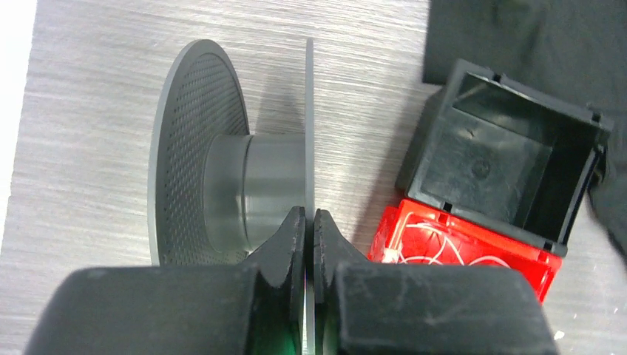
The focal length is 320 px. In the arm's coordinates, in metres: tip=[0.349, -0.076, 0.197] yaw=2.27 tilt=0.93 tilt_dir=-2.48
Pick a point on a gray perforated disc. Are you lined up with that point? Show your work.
Gray perforated disc: at (201, 110)
Where the gripper would land if lowered vertically: (301, 206)
Error right in the picture ≈ -0.057 m
Error up in the picture ≈ 0.057 m
Picture right, in the arm's axes = (cos(yaw), sin(yaw)) = (cos(2.27), sin(2.27)) = (-0.644, 0.765)
Picture up, in the arm's axes = (-sin(yaw), cos(yaw)) = (-0.765, -0.644)
Move = error right · picture right + error up · picture up = -0.057 · (-0.644, 0.765) + 0.057 · (-0.765, -0.644) = (-0.007, -0.080) m
Goal = tip + move = (0.349, -0.076) + (-0.007, -0.080) = (0.342, -0.156) m
Distance to move = √((-0.007)² + (-0.080)²) = 0.080 m
Lined up (within 0.02 m)? 0.080 ≥ 0.02, so no
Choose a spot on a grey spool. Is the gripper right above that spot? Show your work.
Grey spool: at (227, 174)
Where the gripper would land if lowered vertically: (301, 206)
Error right in the picture ≈ -0.045 m
Error up in the picture ≈ 0.023 m
Picture right, in the arm's axes = (cos(yaw), sin(yaw)) = (cos(2.27), sin(2.27)) = (-0.644, 0.765)
Picture up, in the arm's axes = (-sin(yaw), cos(yaw)) = (-0.765, -0.644)
Move = error right · picture right + error up · picture up = -0.045 · (-0.644, 0.765) + 0.023 · (-0.765, -0.644) = (0.011, -0.049) m
Goal = tip + move = (0.349, -0.076) + (0.011, -0.049) = (0.360, -0.125) m
Distance to move = √(0.011² + (-0.049)²) = 0.050 m
Lined up (within 0.02 m)? 0.050 ≥ 0.02, so no
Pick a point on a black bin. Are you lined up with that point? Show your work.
Black bin: at (506, 151)
Where the gripper would land if lowered vertically: (301, 206)
Error right in the picture ≈ 0.216 m
Error up in the picture ≈ 0.058 m
Picture right, in the arm's axes = (cos(yaw), sin(yaw)) = (cos(2.27), sin(2.27)) = (-0.644, 0.765)
Picture up, in the arm's axes = (-sin(yaw), cos(yaw)) = (-0.765, -0.644)
Move = error right · picture right + error up · picture up = 0.216 · (-0.644, 0.765) + 0.058 · (-0.765, -0.644) = (-0.183, 0.128) m
Goal = tip + move = (0.349, -0.076) + (-0.183, 0.128) = (0.166, 0.052) m
Distance to move = √((-0.183)² + 0.128²) = 0.223 m
Lined up (within 0.02 m)? 0.223 ≥ 0.02, so no
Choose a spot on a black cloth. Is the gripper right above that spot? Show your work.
Black cloth: at (547, 42)
Where the gripper would land if lowered vertically: (301, 206)
Error right in the picture ≈ 0.242 m
Error up in the picture ≈ 0.162 m
Picture right, in the arm's axes = (cos(yaw), sin(yaw)) = (cos(2.27), sin(2.27)) = (-0.644, 0.765)
Picture up, in the arm's axes = (-sin(yaw), cos(yaw)) = (-0.765, -0.644)
Move = error right · picture right + error up · picture up = 0.242 · (-0.644, 0.765) + 0.162 · (-0.765, -0.644) = (-0.280, 0.081) m
Goal = tip + move = (0.349, -0.076) + (-0.280, 0.081) = (0.069, 0.005) m
Distance to move = √((-0.280)² + 0.081²) = 0.291 m
Lined up (within 0.02 m)? 0.291 ≥ 0.02, so no
